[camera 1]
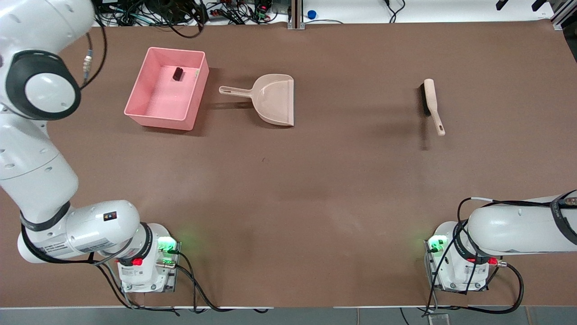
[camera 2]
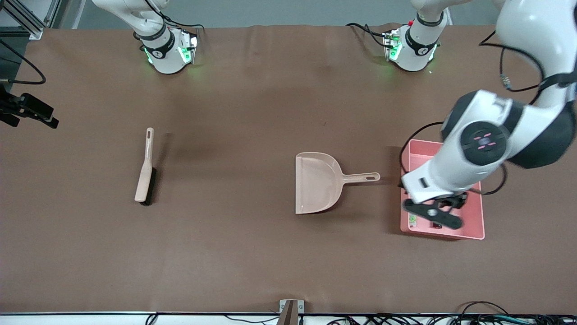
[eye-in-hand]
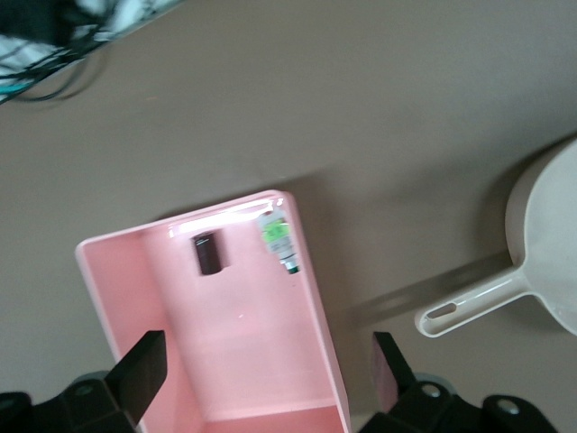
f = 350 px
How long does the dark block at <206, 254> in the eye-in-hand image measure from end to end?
about 5.4 cm
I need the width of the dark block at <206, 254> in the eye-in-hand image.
about 2.8 cm
